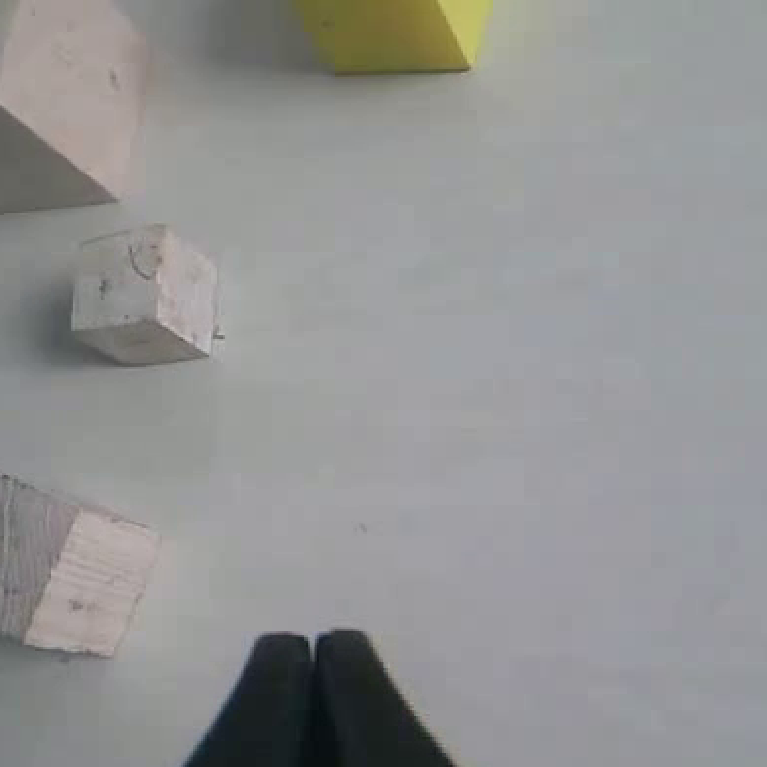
**Question:** To drag a selection box from the center of the small cube at (48, 570) to the center of the yellow cube at (363, 34) in top-origin pixel coordinates, would the y displacement be positive or negative?
**Answer:** negative

**Question:** Would a leftward swipe starting at the yellow cube at (363, 34), as seen by the camera, head toward the small cube at (48, 570)?
**Answer:** yes

**Question:** Does nudging the small cube at (48, 570) on its left side, as the camera sees it, move it closer or farther, relative to the yellow cube at (363, 34)?
**Answer:** closer

